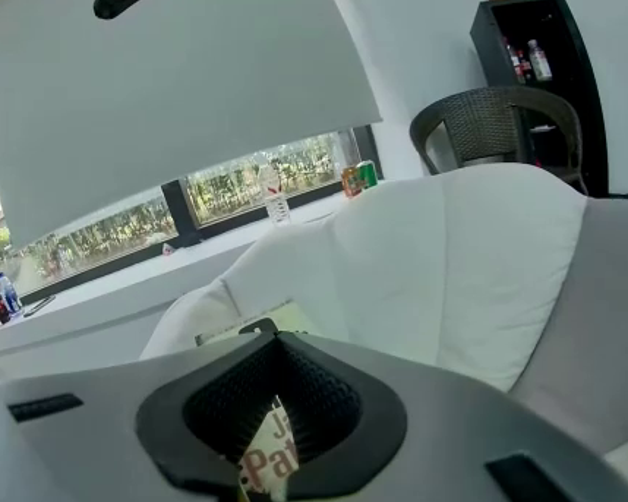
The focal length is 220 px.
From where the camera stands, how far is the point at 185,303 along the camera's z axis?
1.252ft

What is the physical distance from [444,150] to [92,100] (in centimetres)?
136.2

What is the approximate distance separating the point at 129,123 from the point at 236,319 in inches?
30.27

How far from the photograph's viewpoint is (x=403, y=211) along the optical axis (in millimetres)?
430

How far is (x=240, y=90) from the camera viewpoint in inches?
24.91

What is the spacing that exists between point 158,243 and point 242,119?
60.8 cm

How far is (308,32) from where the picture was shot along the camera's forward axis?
2.144 ft

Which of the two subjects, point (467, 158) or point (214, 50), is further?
point (467, 158)

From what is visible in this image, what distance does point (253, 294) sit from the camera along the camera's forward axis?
40.7cm

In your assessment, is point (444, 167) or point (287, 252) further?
point (444, 167)

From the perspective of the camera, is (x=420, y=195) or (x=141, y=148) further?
(x=141, y=148)

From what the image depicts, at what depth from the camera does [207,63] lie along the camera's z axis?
568 mm

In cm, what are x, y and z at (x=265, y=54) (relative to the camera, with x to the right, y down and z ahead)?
(-15.8, -73.3, 62.7)

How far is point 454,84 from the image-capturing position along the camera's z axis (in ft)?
2.60

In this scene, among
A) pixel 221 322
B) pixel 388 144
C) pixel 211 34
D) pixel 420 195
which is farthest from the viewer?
pixel 388 144

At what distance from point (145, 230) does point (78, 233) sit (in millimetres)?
392

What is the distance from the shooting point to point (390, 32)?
62.7cm

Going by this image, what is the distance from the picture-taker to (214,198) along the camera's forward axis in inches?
35.37

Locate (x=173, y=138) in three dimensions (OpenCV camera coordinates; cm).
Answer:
(-47.5, -38.3, 60.0)

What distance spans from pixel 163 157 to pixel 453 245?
0.86m

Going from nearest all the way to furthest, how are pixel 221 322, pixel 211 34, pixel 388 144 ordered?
1. pixel 221 322
2. pixel 211 34
3. pixel 388 144

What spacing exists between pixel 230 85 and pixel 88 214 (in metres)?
0.72

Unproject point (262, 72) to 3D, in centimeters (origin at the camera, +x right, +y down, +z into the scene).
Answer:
(-16.9, -65.3, 64.2)
